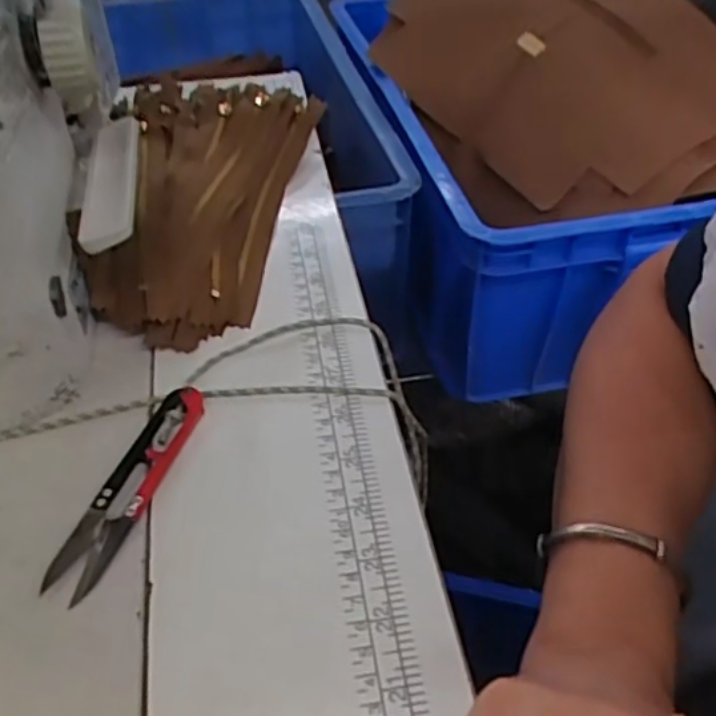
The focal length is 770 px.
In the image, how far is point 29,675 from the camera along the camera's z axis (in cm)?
26.9

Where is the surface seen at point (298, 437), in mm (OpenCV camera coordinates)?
(-27, 36, 349)

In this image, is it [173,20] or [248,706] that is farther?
[173,20]

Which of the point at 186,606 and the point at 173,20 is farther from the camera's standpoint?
the point at 173,20

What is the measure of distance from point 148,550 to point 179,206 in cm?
19.7

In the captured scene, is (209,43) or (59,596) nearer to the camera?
(59,596)

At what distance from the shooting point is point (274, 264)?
43.0 cm

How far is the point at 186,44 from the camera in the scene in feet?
3.342

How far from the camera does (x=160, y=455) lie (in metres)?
0.336

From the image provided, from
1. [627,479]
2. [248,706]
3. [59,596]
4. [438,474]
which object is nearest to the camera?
[248,706]

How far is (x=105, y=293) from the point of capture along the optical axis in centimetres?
39.1

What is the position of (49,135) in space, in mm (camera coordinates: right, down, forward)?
(-145, -105, 361)

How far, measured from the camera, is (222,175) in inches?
17.51

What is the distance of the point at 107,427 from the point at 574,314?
424 millimetres

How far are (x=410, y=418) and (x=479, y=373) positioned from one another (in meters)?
0.318

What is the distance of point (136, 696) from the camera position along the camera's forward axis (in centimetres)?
26.5

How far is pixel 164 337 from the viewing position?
38.3 centimetres

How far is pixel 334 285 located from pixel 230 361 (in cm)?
7.9

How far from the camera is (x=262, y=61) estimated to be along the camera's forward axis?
0.966 metres

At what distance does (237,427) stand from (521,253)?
31.0cm

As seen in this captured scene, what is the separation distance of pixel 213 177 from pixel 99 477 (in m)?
0.194

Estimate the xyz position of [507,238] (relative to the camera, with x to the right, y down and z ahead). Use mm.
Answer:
(111, -88, 567)

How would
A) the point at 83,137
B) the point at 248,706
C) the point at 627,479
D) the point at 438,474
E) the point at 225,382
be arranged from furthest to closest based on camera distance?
the point at 438,474 → the point at 83,137 → the point at 225,382 → the point at 627,479 → the point at 248,706
